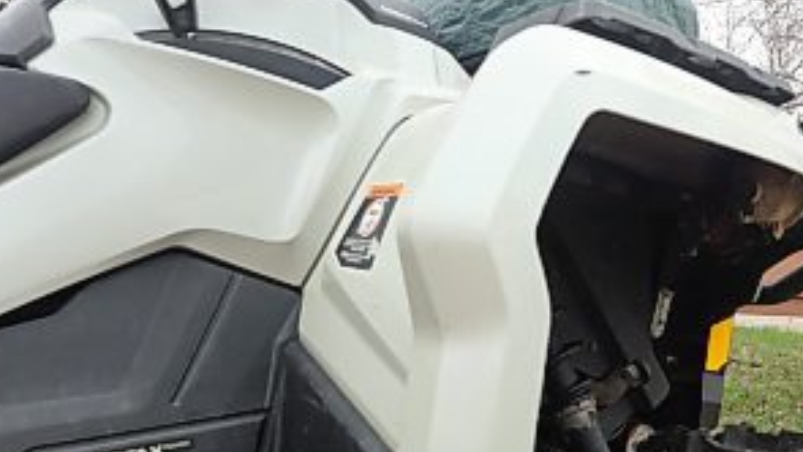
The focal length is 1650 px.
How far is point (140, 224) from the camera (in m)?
2.169
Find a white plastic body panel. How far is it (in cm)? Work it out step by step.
Location: (483, 246)
Endpoints: (363, 409), (651, 61)
Size in the image = sqrt((651 - 363)^2 + (409 - 61)^2) = 452 px
Real size: about 54.1 cm
Distance = focal length * real size / size in the image = 1650 * 54.1 / 452 = 197.5 cm
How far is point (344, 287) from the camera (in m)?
2.188
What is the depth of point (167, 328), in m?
2.183
